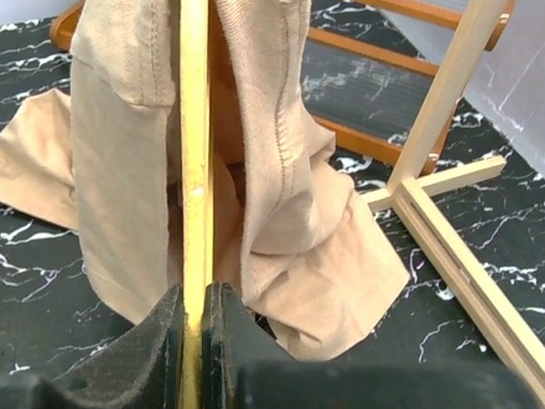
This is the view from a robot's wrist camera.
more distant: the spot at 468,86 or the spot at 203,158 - The spot at 468,86.
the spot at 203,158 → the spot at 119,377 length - 6.4 cm.
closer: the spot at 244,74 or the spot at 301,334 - The spot at 244,74.
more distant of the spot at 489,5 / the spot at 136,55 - The spot at 489,5.
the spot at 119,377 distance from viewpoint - 7.6 cm.
